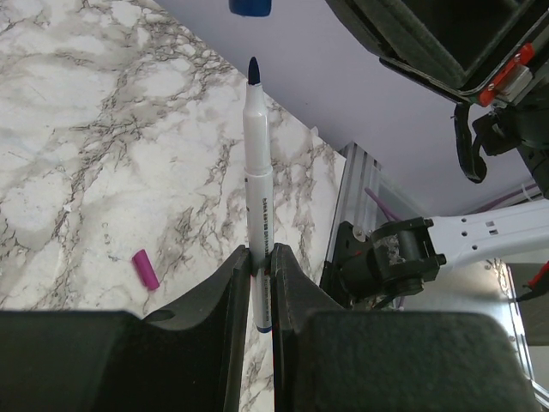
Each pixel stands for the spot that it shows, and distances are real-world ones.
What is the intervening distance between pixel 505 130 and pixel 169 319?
0.218 m

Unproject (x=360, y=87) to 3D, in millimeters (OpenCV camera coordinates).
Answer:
(148, -219, 596)

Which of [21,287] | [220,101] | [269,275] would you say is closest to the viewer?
[269,275]

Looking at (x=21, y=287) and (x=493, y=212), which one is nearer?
(x=21, y=287)

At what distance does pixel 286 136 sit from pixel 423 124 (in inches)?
10.18

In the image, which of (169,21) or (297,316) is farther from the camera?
(169,21)

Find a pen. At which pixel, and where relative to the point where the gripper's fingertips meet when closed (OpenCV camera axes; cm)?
(256, 154), offset (0.0, -3.7, -3.8)

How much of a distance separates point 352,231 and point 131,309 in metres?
0.362

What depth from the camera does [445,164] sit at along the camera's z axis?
67.2 centimetres

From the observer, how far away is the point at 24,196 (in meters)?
0.307

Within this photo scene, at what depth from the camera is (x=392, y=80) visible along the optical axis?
1.886 ft

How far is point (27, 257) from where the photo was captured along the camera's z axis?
0.945ft

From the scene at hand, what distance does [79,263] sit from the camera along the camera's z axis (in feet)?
1.017

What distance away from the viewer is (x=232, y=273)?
0.107 m

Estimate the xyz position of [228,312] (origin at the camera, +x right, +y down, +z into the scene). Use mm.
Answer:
(-12, 24, 80)

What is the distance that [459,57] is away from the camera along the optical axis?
10.0cm

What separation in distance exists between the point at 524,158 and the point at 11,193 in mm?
417

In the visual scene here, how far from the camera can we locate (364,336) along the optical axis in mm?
32
